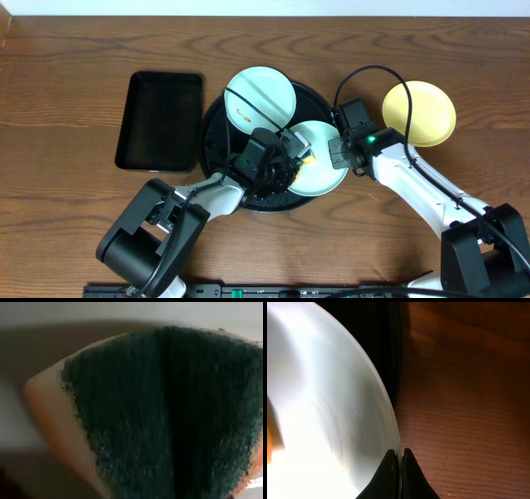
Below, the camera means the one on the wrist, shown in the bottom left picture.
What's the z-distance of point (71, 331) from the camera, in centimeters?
I'd say 11.7 centimeters.

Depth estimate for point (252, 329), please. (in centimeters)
Roughly 11.5 centimeters.

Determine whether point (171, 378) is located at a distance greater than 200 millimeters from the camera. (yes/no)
no

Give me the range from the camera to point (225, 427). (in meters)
Depth: 0.082 meters.

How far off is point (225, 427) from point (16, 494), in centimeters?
They're about 5.6 centimeters apart.

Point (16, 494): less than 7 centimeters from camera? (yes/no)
no

